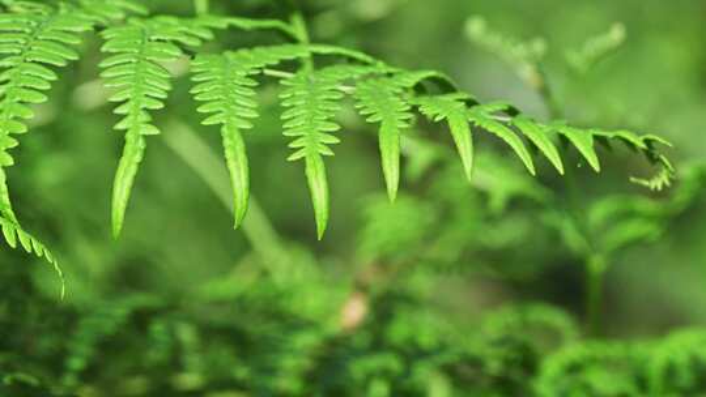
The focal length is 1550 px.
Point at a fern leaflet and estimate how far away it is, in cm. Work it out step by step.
Pixel: (140, 88)
Endpoints: (114, 234), (158, 17)
Apparent size = sqrt((158 - 114)**2 + (234 - 17)**2) = 221 px
True size ~ 6.0 cm
Distance from the camera = focal length * true size / apparent size = 1550 * 6.0 / 221 = 42.1 cm
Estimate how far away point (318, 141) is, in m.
0.403
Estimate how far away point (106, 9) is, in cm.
45.9
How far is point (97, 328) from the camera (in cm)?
51.6
